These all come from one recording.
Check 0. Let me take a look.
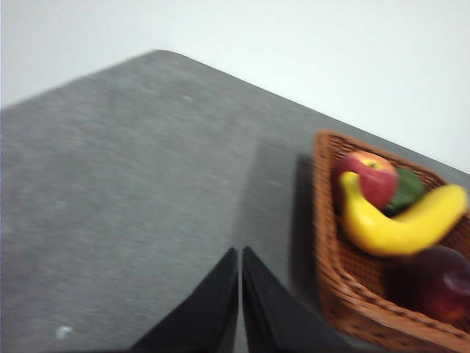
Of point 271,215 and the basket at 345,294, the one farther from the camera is point 271,215.
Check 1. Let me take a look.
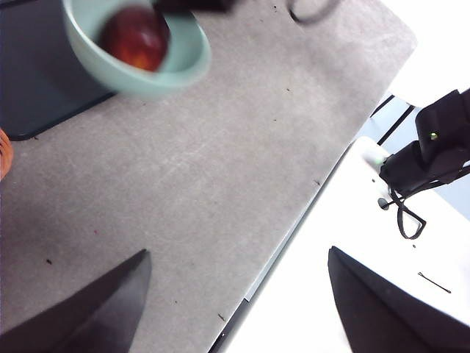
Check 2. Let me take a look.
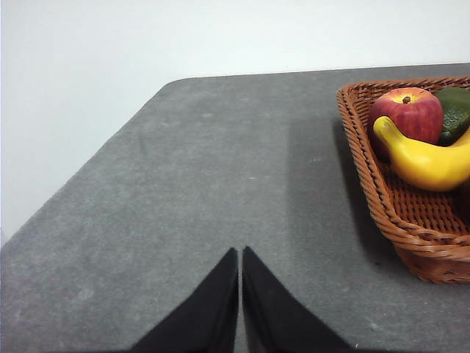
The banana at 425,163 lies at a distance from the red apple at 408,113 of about sixty millimetres.
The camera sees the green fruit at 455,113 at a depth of three hundred forty-three millimetres.
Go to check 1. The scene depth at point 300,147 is four hundred seventy millimetres.
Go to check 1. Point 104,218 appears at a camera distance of three hundred fifteen millimetres.
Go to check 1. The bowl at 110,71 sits two hundred seventy-one millimetres from the camera.
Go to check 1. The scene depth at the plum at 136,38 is two hundred eighty-five millimetres.
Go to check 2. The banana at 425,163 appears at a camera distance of two hundred seventy-seven millimetres.
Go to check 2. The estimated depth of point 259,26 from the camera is six hundred fifty-nine millimetres.
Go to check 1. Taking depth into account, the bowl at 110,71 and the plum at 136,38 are thirty-eight millimetres apart.
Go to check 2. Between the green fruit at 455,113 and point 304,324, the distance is three hundred fifty-three millimetres.
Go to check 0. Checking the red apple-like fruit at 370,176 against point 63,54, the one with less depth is the red apple-like fruit at 370,176.
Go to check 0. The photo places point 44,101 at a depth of three hundred eighty millimetres.
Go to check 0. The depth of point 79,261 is two hundred thirty-four millimetres.
